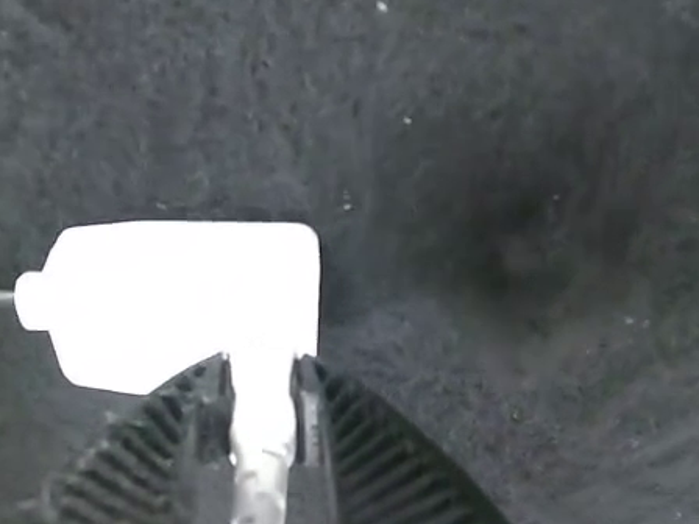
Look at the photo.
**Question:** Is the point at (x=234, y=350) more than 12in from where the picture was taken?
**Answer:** no

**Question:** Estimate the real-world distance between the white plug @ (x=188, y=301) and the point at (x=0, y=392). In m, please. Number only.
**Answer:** 0.058

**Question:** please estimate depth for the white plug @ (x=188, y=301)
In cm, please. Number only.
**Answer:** 13.4

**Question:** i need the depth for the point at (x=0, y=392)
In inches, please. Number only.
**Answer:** 6.2

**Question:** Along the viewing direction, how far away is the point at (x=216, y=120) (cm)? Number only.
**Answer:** 12.2

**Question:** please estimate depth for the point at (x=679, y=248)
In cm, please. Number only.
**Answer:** 13.8

